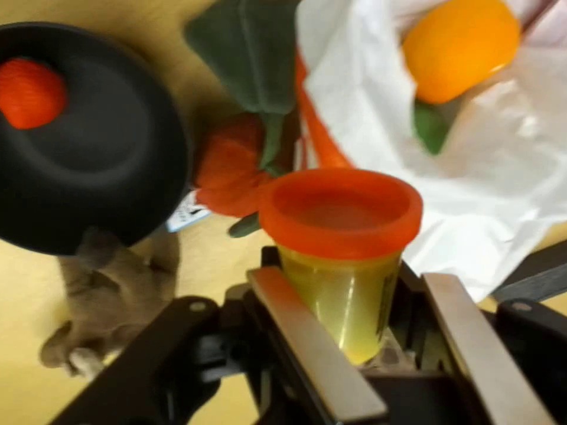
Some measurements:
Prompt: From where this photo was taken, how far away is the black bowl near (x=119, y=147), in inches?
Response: Close to 13.7 in.

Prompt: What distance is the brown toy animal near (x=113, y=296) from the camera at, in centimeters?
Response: 35.2 cm or so.

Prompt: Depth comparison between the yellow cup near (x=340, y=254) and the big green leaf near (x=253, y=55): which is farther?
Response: The big green leaf is the farther one.

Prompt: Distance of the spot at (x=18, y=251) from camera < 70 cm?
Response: yes

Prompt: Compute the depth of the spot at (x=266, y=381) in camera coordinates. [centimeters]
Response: Looks like 10.6 cm.

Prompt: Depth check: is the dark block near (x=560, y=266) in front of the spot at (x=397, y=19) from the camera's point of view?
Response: no

